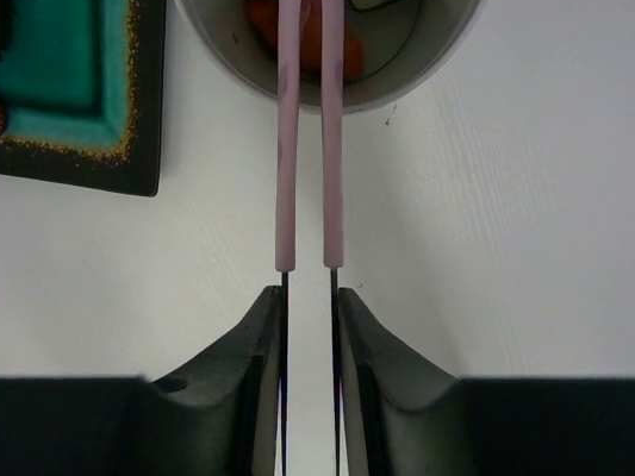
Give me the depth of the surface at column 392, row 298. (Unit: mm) 355 millimetres
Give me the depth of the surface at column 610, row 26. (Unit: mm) 281 millimetres
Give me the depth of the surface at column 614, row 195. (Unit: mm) 320 millimetres
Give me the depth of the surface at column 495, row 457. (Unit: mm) 33 millimetres
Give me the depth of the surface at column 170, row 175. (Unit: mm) 325 millimetres
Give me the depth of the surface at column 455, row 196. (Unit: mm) 324 millimetres
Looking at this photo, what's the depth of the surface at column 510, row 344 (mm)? 368 millimetres
